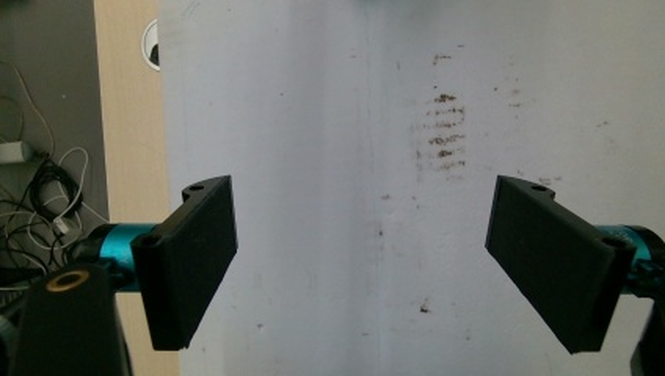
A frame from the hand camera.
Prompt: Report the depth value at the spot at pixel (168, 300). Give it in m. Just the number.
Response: 0.071

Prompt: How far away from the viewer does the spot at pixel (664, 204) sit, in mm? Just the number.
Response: 256

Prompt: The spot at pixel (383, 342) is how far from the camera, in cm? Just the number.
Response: 30.6

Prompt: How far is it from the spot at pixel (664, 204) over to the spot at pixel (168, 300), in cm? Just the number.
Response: 34.0

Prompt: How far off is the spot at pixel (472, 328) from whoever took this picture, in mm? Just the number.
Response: 289

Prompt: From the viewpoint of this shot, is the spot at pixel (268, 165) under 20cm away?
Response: no

